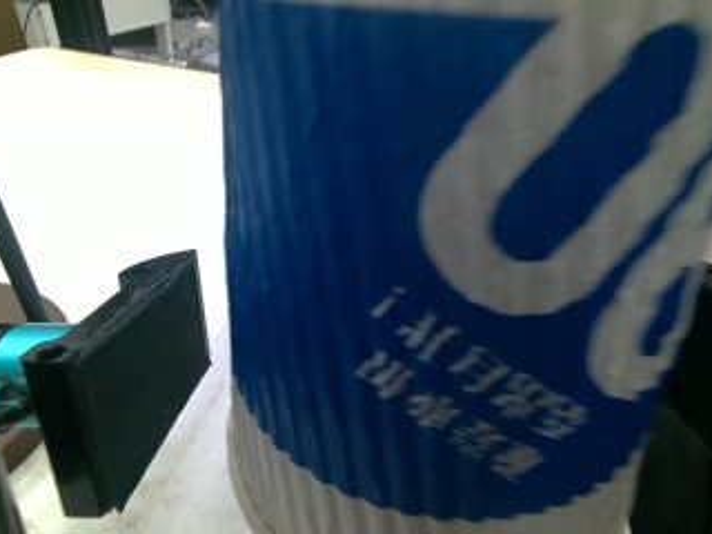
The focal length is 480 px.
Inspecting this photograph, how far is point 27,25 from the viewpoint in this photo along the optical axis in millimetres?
1766

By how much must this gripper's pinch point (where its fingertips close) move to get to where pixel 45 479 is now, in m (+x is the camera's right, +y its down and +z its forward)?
(-0.109, 0.057, 0.037)

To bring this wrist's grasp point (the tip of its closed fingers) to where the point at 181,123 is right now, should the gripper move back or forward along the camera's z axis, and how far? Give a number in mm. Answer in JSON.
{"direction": "forward", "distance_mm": 279}

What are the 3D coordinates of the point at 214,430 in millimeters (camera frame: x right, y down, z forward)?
(-50, 58, 173)

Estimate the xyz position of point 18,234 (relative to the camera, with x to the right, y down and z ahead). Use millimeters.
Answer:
(-176, -17, 257)

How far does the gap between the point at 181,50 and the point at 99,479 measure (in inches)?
109.72

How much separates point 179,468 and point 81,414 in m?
0.110

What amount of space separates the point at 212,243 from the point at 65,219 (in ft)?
0.278

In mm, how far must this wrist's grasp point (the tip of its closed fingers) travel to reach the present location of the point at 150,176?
259

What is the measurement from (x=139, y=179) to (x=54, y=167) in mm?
55

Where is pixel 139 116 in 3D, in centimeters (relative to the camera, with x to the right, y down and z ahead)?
(-17.5, -12.2, 39.6)

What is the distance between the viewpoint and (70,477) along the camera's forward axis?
0.066m

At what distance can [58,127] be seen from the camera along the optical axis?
366mm

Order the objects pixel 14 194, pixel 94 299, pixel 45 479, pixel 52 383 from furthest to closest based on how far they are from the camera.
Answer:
pixel 14 194 → pixel 94 299 → pixel 45 479 → pixel 52 383

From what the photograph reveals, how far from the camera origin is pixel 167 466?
0.161 m

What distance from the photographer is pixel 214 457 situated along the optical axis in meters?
0.165

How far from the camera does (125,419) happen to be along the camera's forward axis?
72mm

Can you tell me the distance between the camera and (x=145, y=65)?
1.667 ft

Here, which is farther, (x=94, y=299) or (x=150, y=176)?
(x=150, y=176)

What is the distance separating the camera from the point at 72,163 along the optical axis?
32.3 cm

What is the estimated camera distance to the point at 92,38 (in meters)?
1.116

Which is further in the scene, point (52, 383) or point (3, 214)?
point (3, 214)

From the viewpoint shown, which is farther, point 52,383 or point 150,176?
point 150,176

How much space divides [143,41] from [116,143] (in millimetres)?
2457

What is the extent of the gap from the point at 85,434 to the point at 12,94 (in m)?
0.462

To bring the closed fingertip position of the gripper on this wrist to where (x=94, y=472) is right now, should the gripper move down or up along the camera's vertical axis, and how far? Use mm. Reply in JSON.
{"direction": "down", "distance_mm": 20}

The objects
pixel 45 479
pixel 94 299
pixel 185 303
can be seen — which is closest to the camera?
pixel 185 303
